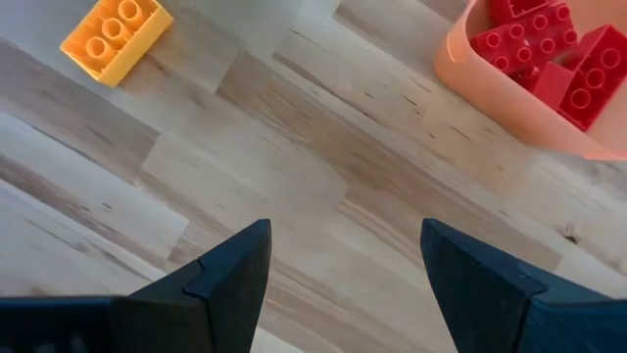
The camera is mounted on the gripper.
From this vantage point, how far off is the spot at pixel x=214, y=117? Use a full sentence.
The photo places the spot at pixel x=214, y=117 at a depth of 230 mm.
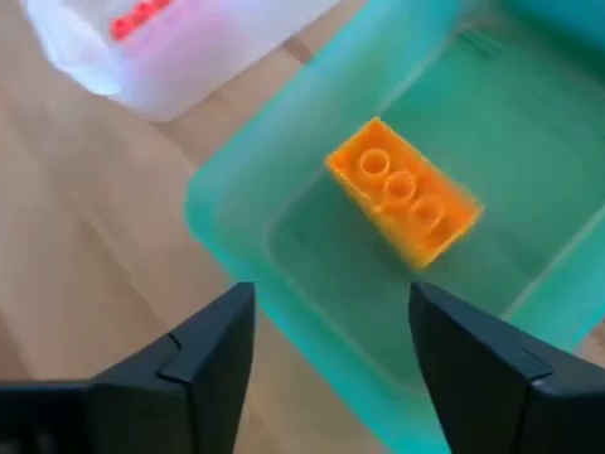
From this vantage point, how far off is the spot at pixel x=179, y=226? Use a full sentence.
The photo places the spot at pixel x=179, y=226 at a depth of 223 mm.
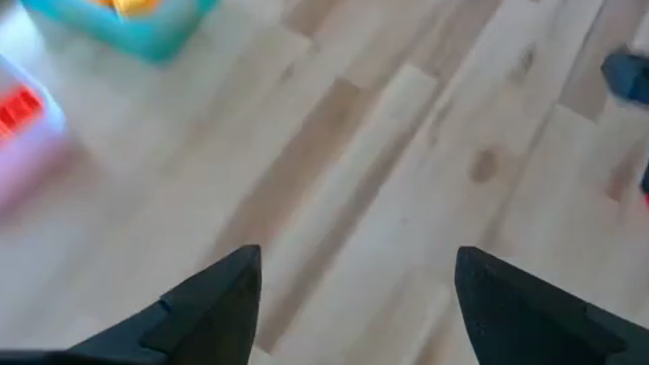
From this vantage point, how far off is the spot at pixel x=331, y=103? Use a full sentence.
The photo places the spot at pixel x=331, y=103 at a depth of 390 mm.
